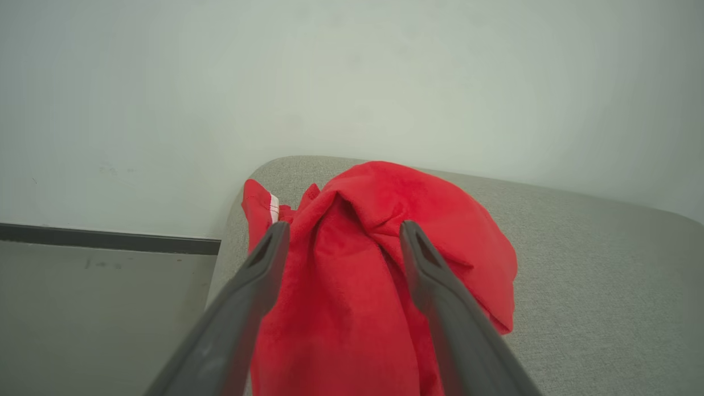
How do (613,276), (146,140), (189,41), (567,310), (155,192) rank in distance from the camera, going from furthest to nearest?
(155,192), (146,140), (189,41), (613,276), (567,310)

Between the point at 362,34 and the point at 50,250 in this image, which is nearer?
the point at 362,34

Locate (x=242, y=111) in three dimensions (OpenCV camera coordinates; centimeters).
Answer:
(-16.7, -13.1, 44.1)

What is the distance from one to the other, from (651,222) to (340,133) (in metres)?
0.565

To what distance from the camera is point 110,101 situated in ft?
1.375

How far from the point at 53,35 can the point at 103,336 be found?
45.2 cm

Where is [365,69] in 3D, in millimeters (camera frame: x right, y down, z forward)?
(19, -181, 410)

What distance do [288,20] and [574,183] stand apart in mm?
593

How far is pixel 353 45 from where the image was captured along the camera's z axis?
1.284 ft

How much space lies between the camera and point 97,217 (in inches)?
21.94

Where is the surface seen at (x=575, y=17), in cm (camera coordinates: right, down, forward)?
(29.3, -23.7, 36.7)

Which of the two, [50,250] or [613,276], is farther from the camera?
[50,250]

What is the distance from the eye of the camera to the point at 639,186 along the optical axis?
564 millimetres

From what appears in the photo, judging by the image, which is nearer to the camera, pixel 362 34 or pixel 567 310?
pixel 567 310

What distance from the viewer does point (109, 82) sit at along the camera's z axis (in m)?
0.403

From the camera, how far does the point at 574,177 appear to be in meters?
0.543

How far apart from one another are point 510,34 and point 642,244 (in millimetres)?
372

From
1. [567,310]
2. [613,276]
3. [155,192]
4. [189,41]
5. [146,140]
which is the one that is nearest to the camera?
[567,310]

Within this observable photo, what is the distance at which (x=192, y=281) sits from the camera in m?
0.548

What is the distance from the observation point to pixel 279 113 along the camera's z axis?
1.460ft

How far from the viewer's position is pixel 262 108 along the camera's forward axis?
0.439m

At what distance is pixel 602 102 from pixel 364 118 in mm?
383

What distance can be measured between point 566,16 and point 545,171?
0.863 feet
